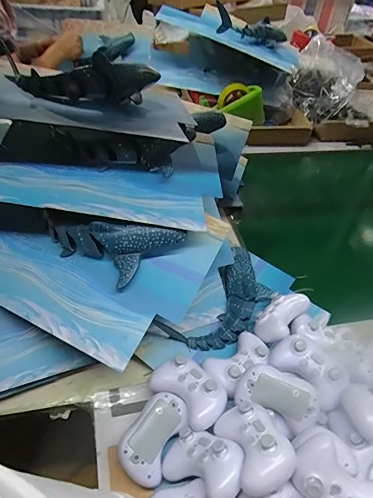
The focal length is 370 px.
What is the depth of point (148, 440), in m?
0.482
